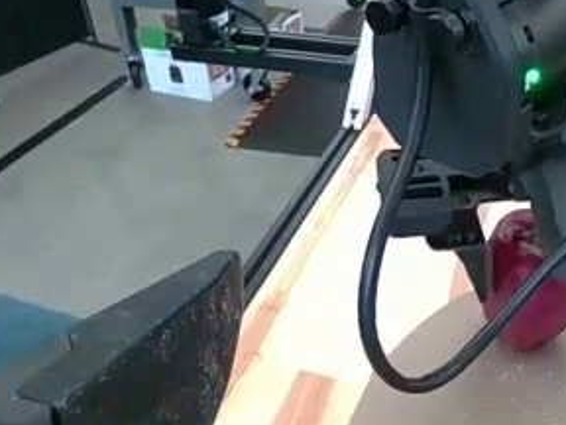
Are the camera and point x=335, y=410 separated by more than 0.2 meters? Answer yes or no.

yes

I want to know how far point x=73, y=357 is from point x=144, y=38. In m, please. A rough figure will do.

Close to 3.0 meters.

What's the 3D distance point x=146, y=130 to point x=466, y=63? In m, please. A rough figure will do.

Looks like 2.5 meters.

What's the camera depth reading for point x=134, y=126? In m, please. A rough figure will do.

Roughly 2.6 meters.

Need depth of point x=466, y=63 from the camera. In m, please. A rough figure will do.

0.2 meters from the camera.

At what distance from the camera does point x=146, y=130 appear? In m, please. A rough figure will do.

Estimated at 2.6 meters.

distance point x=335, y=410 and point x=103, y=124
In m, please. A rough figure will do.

My estimate is 2.5 meters.

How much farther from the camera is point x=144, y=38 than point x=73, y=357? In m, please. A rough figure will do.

Estimated 2.8 meters.

